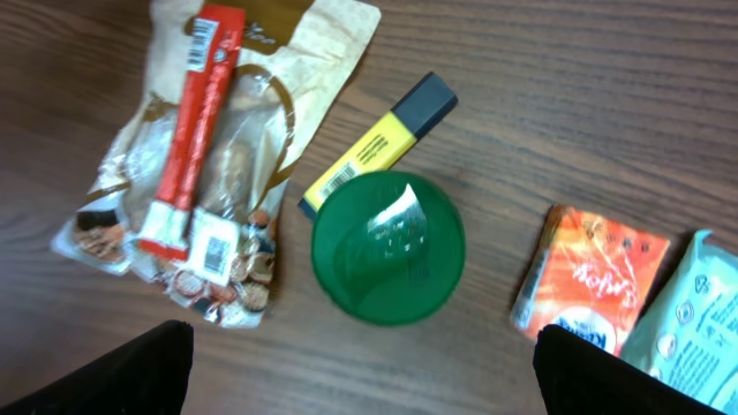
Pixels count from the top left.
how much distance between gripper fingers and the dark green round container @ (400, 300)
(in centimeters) 6.1 cm.
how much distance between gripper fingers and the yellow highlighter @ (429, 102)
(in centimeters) 15.9 cm.
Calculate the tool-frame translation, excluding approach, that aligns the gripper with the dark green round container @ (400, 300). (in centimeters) Right 1.4 cm and down 2.8 cm.
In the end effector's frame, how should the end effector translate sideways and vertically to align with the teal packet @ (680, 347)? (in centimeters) Right 15.8 cm and down 7.1 cm.
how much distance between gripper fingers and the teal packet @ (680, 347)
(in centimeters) 18.7 cm.
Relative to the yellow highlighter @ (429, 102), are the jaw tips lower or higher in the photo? Lower.
